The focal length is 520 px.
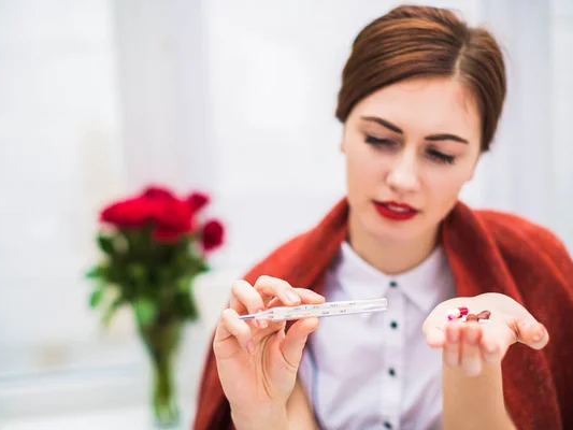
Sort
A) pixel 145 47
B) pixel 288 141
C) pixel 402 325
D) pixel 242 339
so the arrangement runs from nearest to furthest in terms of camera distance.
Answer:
pixel 242 339 < pixel 402 325 < pixel 288 141 < pixel 145 47

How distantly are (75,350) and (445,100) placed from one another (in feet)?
3.65

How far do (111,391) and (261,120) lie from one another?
71cm

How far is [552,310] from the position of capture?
0.59 m

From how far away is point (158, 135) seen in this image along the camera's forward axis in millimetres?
1221

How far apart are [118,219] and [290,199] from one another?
0.34 metres

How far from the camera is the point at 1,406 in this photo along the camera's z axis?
103 centimetres

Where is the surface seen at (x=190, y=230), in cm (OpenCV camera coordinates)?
(-19, 3, 106)

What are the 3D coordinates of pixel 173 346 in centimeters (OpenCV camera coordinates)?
(-24, 28, 112)

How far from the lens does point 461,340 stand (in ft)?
1.31

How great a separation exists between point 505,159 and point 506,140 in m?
0.03

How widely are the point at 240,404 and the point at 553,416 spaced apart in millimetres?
332

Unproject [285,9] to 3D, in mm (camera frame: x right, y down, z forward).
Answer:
(-2, -303, 770)

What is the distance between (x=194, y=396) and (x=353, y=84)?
2.76 feet

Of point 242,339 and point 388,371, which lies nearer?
point 242,339

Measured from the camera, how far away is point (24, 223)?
1.24 meters

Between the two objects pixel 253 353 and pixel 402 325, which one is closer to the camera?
pixel 253 353

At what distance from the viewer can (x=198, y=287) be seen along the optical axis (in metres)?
1.07

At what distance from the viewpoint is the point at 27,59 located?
1157 millimetres

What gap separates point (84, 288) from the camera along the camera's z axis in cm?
130

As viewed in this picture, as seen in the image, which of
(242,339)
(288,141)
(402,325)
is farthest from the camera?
(288,141)

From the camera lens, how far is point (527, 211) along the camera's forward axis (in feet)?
2.53

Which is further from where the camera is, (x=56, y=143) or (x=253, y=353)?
(x=56, y=143)
